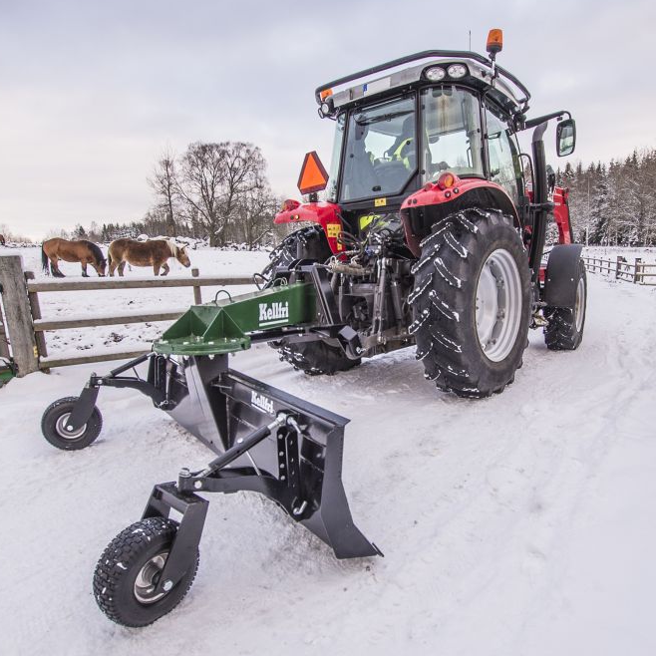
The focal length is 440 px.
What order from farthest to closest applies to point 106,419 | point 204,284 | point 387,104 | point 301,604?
1. point 204,284
2. point 387,104
3. point 106,419
4. point 301,604

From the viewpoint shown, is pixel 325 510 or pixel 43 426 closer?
pixel 325 510

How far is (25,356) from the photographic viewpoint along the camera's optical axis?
4.05 m

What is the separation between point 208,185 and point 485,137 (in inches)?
1534

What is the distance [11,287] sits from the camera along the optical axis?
4.02 meters

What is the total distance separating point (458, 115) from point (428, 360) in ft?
6.48

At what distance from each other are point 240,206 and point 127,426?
39349 mm

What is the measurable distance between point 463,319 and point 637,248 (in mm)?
47182

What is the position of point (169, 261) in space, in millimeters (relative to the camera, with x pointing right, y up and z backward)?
(-7275, 3052, -20653)

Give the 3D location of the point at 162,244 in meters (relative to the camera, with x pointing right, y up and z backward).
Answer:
(-4.95, 2.48, -13.39)

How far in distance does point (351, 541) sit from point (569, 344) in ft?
13.4

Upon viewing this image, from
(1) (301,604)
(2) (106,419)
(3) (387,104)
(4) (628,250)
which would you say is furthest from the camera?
(4) (628,250)

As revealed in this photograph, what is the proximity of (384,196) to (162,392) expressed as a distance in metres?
2.35

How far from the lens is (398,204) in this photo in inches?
145

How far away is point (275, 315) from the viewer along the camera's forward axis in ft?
9.94

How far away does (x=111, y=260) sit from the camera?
13001 millimetres

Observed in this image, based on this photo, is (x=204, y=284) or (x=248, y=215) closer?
(x=204, y=284)

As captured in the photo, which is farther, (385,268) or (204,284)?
(204,284)

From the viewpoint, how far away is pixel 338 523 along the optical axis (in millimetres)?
1609

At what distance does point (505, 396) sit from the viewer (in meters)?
3.39

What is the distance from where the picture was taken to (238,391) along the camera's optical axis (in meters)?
2.19

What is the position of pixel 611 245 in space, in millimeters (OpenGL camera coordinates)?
(34661, 10048, -53932)

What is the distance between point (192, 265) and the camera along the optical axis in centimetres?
1805
